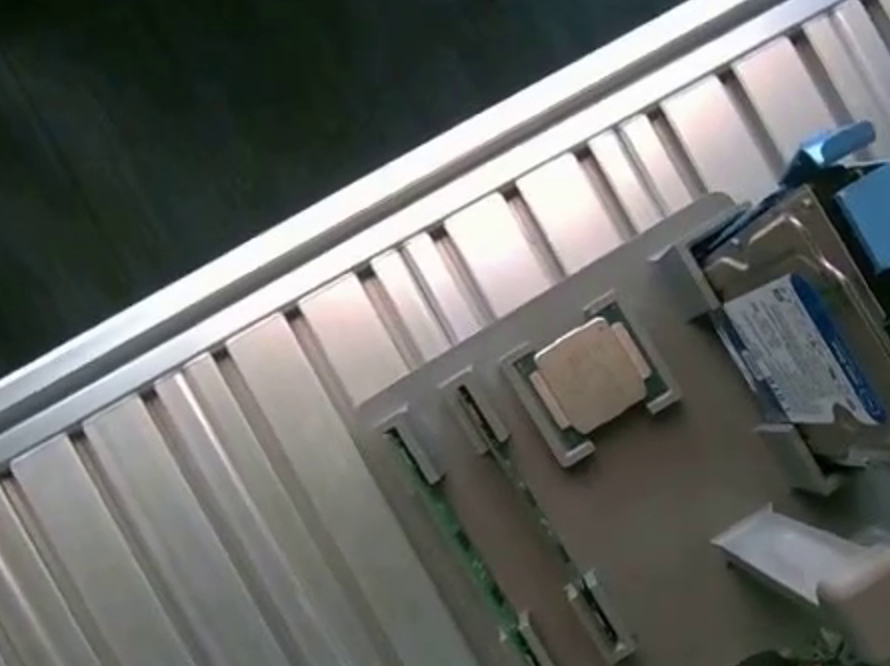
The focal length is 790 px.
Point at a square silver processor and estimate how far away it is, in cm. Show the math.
Position in the image: (593, 371)
Endpoints: (545, 403), (637, 347)
Size in the image = sqrt((637 - 545)^2 + (403 - 347)^2) = 108 px
Actual size ≈ 4.9 cm
Distance = focal length * actual size / size in the image = 790 * 4.9 / 108 = 35.8 cm
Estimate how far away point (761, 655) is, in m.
0.345
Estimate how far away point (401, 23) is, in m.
1.239
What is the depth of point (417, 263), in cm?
37.8
